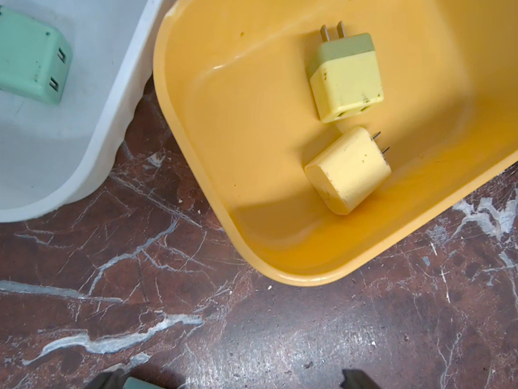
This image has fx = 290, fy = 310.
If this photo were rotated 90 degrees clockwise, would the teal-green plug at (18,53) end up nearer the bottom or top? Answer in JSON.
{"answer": "top"}
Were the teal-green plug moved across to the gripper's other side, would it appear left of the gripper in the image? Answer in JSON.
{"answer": "no"}
